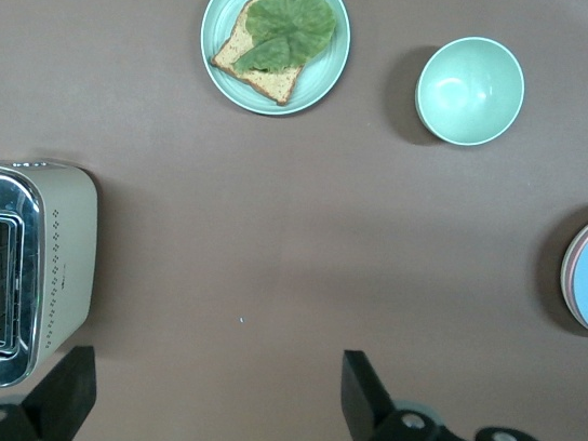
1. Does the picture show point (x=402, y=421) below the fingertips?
yes
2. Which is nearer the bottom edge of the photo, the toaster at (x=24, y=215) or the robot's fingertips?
the robot's fingertips
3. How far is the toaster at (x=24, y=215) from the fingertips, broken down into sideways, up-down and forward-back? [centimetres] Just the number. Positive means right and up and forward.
-22.3, 3.7, 27.8
